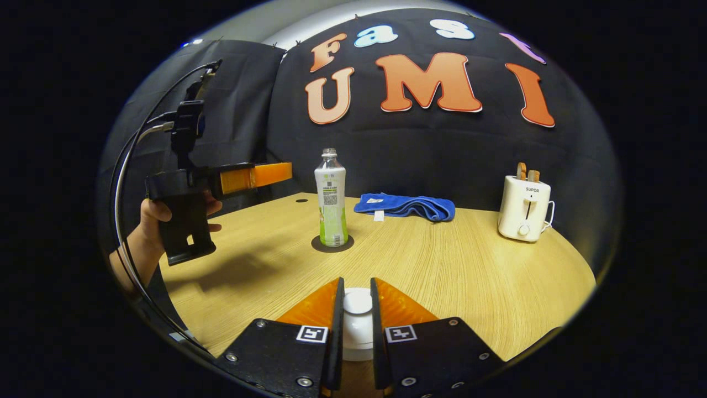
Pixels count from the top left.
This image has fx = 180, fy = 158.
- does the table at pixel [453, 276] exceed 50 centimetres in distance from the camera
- Nope
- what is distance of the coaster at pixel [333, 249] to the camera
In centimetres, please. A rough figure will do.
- Around 35 centimetres
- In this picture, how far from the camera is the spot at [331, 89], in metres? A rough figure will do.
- Around 0.60 metres
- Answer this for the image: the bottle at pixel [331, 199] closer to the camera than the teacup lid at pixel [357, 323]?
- Nope
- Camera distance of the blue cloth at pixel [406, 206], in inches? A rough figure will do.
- Around 21 inches
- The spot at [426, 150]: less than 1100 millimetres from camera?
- Yep
